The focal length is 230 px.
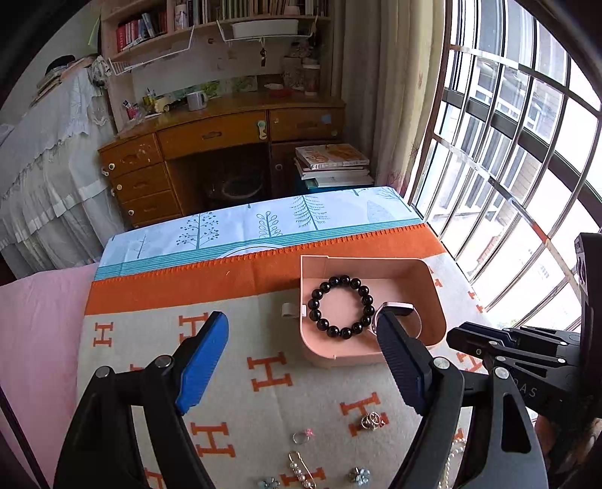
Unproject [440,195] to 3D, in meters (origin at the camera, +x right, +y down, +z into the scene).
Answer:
(0.561, -0.237, 0.777)

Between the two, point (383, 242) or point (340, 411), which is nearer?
point (340, 411)

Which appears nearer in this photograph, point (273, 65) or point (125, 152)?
point (125, 152)

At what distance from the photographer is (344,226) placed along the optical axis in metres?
0.41

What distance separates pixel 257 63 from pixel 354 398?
1549mm

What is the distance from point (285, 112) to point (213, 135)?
1.055 feet

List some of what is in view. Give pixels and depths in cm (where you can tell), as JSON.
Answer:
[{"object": "window", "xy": [507, 169]}, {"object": "charm", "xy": [372, 419], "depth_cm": 19.9}, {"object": "pin", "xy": [301, 470]}, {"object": "table", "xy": [225, 131], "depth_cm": 85.1}, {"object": "ring", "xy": [301, 436]}, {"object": "pink tray", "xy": [432, 301], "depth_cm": 26.2}]

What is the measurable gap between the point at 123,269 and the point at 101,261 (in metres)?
0.08

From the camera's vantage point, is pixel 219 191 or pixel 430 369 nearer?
pixel 430 369

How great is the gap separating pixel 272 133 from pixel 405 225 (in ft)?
2.48

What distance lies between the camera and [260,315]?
0.29 meters

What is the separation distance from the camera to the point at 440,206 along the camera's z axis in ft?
2.64

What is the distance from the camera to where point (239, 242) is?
378mm

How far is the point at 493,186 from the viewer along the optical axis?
1.610 ft

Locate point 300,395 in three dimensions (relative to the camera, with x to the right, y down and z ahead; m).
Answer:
(0.001, 0.156, 0.224)

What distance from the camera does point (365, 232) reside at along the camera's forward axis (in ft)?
1.30

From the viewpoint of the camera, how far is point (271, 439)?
189 millimetres

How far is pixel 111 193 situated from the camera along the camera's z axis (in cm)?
93.0
